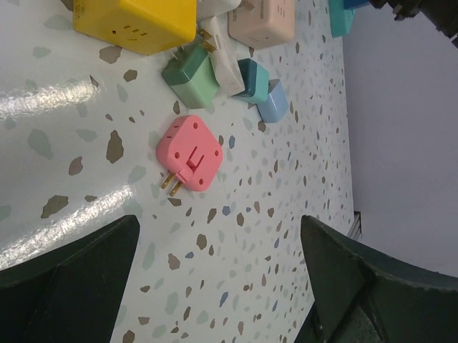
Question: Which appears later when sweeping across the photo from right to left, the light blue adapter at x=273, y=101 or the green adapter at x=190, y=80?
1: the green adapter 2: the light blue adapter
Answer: 1: the green adapter

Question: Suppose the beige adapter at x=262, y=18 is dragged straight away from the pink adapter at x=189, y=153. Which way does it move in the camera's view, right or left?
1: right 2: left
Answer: 1: right

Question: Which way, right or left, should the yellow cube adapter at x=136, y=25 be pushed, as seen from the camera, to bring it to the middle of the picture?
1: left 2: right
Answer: 2: right

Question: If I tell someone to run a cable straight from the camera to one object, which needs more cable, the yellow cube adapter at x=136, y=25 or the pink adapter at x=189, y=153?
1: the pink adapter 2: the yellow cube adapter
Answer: 1: the pink adapter

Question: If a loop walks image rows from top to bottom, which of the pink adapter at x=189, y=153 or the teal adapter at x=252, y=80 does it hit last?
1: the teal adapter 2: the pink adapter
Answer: 2: the pink adapter

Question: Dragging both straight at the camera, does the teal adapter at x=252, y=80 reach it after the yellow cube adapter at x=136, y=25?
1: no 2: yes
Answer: 2: yes

